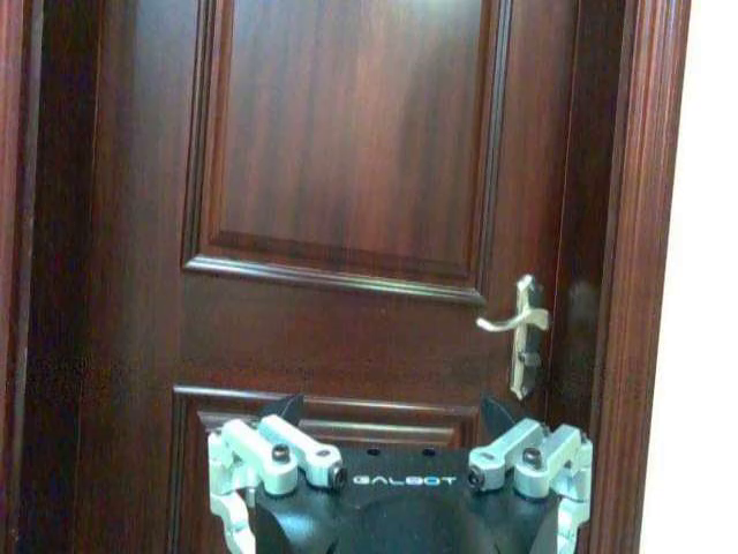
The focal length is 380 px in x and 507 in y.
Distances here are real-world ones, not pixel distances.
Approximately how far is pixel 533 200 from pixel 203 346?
0.51m

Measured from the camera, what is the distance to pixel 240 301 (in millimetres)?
515

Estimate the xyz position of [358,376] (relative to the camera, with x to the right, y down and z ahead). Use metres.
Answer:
(-0.024, 0.102, 0.540)

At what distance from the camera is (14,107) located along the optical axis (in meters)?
0.38

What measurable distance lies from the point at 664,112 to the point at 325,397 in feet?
1.75

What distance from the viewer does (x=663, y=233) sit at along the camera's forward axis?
0.48m

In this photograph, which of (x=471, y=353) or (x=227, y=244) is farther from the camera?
(x=471, y=353)

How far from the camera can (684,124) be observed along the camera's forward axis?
51.6 centimetres

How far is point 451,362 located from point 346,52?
1.225 feet

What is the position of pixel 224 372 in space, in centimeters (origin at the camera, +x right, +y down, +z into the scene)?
(-20.7, 9.3, 51.2)

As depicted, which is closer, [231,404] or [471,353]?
[231,404]

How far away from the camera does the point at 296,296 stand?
0.53 m

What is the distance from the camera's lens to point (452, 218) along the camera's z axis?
561 mm

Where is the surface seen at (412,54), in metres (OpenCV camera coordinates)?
(0.055, -0.252, 0.553)

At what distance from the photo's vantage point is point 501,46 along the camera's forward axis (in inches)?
22.49

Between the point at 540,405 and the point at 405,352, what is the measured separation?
0.729 feet

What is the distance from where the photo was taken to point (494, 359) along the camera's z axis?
57.1 centimetres

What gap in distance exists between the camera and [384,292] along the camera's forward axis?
546 millimetres

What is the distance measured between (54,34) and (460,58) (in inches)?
19.96

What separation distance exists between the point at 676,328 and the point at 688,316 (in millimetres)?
23

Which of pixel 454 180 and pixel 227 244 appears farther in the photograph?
pixel 454 180
